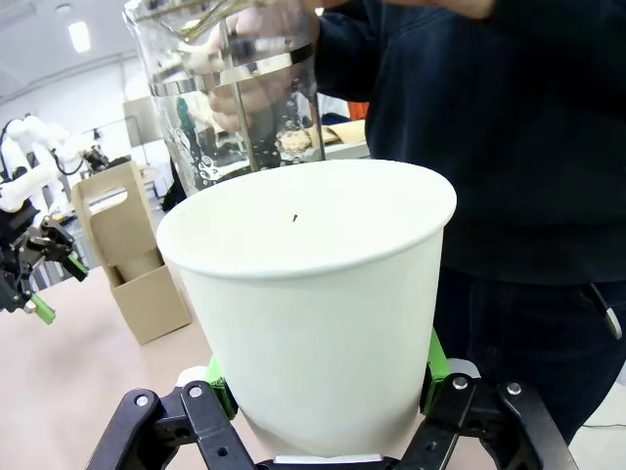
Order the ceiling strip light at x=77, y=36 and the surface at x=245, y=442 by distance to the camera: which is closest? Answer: the surface at x=245, y=442
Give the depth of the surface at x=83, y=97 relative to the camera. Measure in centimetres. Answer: roughly 475.5 centimetres
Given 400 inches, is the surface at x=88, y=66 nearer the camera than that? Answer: yes
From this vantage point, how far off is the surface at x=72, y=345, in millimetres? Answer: roughly 447 millimetres
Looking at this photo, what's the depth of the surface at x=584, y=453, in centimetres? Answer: roughly 77.4 centimetres
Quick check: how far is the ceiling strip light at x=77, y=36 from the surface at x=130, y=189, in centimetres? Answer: roughly 438.2 centimetres
